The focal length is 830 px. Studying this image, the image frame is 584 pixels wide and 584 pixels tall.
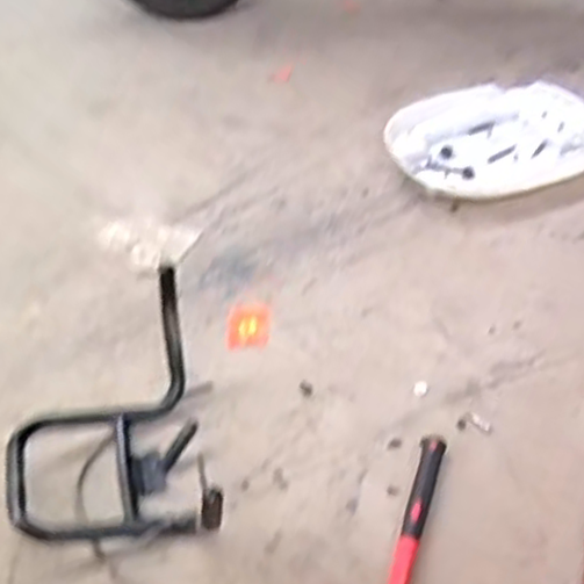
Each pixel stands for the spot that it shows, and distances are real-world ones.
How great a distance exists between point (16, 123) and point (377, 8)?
0.702 metres

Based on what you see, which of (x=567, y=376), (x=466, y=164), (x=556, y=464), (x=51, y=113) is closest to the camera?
(x=556, y=464)

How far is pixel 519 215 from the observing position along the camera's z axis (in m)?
1.233

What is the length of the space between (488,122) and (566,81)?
0.555 ft

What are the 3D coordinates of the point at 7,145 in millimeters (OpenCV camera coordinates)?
(-432, -219, 1453)

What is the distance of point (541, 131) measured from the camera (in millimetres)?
1354

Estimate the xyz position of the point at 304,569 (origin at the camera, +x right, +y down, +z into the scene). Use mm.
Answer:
(12, 282, 832)

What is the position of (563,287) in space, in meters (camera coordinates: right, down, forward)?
(0.367, -0.008, 1.096)

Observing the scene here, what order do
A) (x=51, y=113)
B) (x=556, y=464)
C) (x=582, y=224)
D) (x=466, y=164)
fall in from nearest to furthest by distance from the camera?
1. (x=556, y=464)
2. (x=582, y=224)
3. (x=466, y=164)
4. (x=51, y=113)

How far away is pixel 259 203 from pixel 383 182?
0.624ft

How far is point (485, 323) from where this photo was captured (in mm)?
1057

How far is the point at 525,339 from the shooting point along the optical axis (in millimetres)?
1034

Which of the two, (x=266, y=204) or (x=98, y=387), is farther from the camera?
(x=266, y=204)

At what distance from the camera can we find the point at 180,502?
2.967 ft

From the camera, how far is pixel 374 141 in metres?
1.388

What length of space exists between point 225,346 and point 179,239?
231mm

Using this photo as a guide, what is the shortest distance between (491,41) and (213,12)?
0.556m

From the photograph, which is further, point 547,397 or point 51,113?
point 51,113

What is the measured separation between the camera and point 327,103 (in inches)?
59.69

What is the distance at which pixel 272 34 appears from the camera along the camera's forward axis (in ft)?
5.617

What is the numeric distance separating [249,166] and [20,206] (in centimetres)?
33.9

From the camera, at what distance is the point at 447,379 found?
3.279 ft

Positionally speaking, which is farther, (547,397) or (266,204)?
(266,204)
